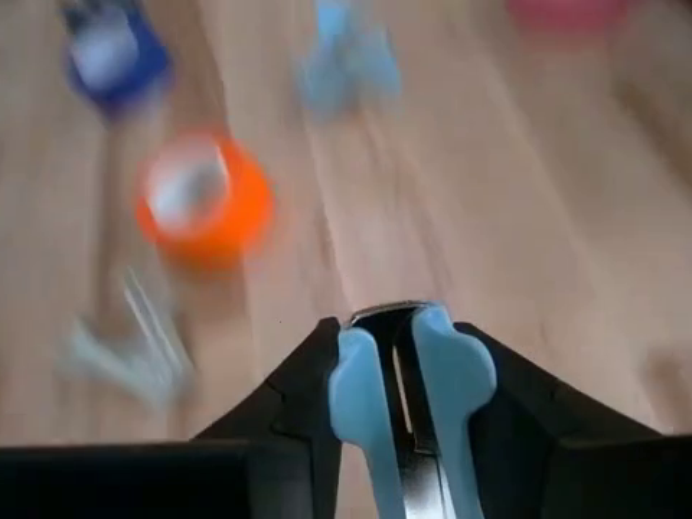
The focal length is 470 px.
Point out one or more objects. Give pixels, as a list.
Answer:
- staple remover [392, 404]

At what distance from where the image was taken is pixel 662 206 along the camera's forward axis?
17.1 cm

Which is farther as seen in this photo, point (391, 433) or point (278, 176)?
point (278, 176)

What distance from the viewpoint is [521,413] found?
6.6cm

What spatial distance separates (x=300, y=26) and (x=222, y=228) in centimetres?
15.3

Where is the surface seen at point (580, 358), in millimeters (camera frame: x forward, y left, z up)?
(160, -82, -35)

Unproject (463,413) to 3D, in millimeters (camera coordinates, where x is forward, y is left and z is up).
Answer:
(87, -22, -29)

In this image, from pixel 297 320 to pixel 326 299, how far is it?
0.016 m

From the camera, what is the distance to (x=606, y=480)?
0.157 feet

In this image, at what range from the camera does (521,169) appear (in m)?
0.197

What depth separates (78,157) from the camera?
1.003 feet

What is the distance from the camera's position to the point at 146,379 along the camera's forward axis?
199 millimetres

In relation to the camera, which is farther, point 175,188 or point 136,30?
point 136,30

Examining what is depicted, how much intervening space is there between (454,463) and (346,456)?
0.095 meters

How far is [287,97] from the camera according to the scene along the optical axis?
10.39 inches

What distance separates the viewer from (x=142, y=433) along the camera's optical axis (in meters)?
0.205

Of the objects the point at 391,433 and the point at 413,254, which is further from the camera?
the point at 413,254
